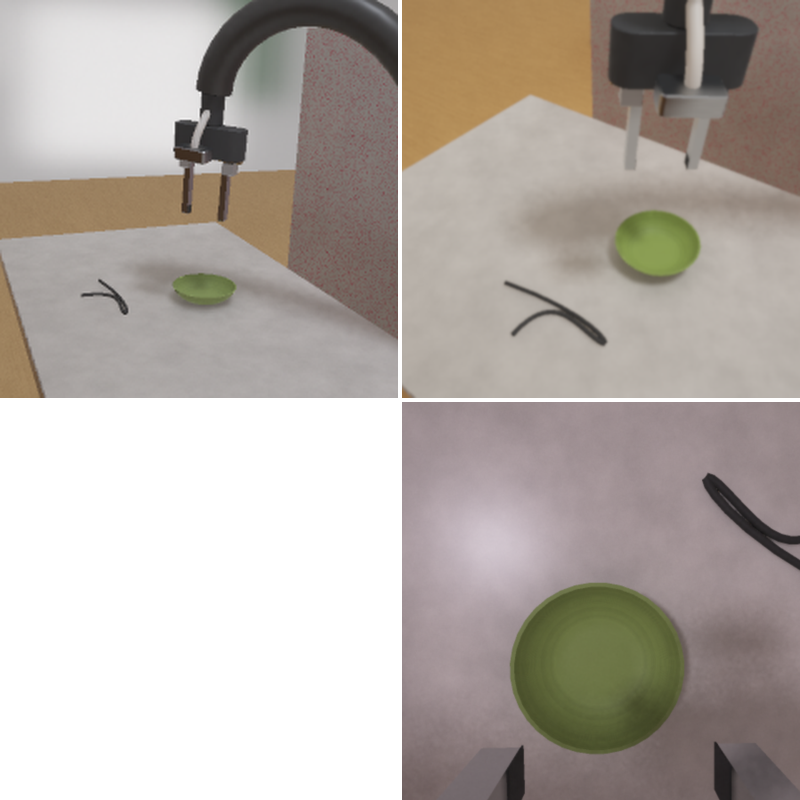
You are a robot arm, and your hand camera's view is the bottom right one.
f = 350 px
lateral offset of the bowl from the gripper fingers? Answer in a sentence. Seen from the wrist camera, the bowl is offset from the fingertips by 1.6 centimeters to the left.
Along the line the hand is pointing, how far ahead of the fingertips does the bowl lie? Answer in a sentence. The approach depth from the fingertips to the bowl is about 16.0 centimeters.
